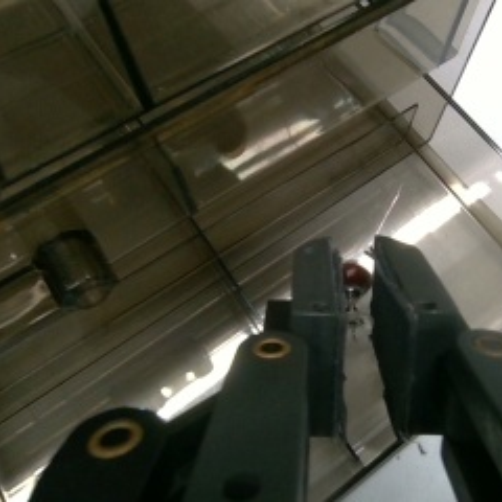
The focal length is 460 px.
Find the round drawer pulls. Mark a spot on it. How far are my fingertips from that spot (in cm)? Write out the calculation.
Where the fingertips would meet: pixel (344, 281), depth ≈ 11.4 cm
Round drawer pulls: pixel (76, 270), depth ≈ 7.3 cm
Ahead = object depth - fingertip depth = 7.3 - 11.4 = -4.1 cm
Right of the fingertips ≈ -4.6 cm
Down from the fingertips ≈ -0.4 cm
Total distance = sqrt(ahead^2 + right^2 + down^2) = sqrt((-4.1)^2 + (-4.6)^2 + (-0.4)^2) = 6.2 cm
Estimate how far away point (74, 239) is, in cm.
7.4
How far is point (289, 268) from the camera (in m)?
0.13
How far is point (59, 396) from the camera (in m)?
0.12
